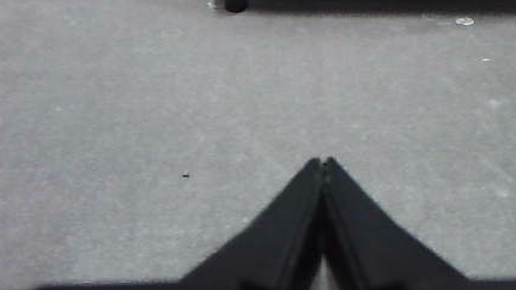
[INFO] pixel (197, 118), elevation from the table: 0.0 cm
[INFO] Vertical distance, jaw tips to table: 11.5 cm
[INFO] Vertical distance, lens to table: 21.1 cm
